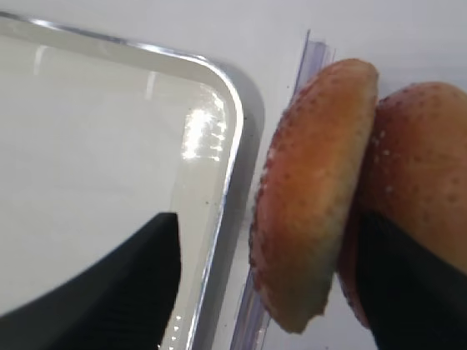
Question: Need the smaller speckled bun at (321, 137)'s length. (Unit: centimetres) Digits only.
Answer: 8.3

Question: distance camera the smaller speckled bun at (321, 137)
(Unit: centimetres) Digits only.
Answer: 10.9

